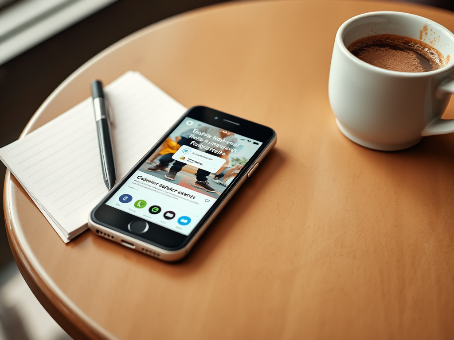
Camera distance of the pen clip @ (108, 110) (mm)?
484 mm.
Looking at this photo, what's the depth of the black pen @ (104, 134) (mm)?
456 mm.
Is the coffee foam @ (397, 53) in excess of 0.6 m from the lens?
No.
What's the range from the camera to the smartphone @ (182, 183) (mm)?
424 mm.
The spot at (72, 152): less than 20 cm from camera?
No.
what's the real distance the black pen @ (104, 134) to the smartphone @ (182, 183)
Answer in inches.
3.1 in.
